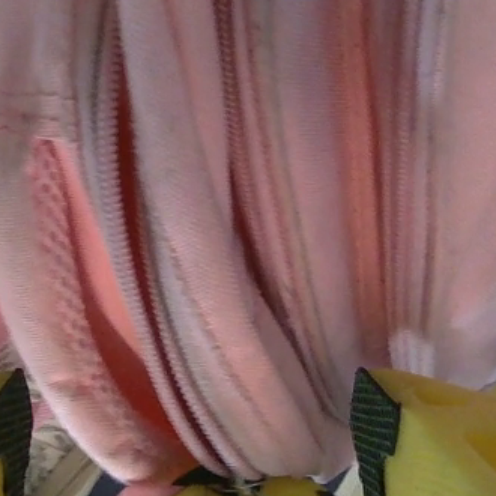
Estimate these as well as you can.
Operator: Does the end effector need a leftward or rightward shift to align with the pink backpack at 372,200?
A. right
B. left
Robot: A. right
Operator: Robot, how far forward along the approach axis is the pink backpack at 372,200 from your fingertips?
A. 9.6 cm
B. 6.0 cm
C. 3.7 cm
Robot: C. 3.7 cm
